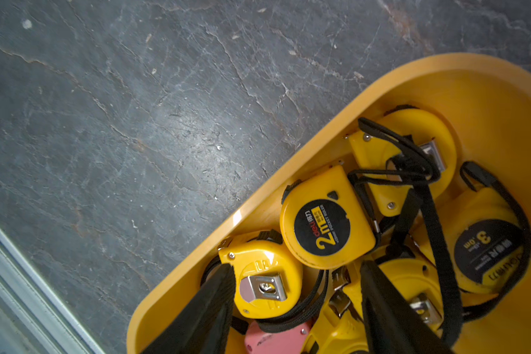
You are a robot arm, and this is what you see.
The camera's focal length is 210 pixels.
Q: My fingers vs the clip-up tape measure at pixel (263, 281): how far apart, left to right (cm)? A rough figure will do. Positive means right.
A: -2
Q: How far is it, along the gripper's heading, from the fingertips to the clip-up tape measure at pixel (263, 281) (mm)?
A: 33
